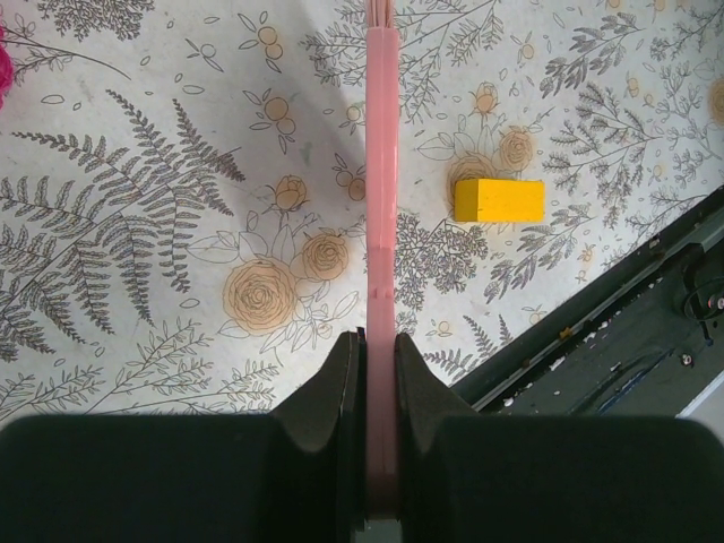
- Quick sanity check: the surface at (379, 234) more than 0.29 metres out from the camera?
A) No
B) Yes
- A
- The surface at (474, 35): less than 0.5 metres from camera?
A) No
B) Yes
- B
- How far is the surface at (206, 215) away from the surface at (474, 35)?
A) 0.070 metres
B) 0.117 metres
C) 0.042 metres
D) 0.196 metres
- D
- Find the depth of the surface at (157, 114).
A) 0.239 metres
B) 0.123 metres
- A
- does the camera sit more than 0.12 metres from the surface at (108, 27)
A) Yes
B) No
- A
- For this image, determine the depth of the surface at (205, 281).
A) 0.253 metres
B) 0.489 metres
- A
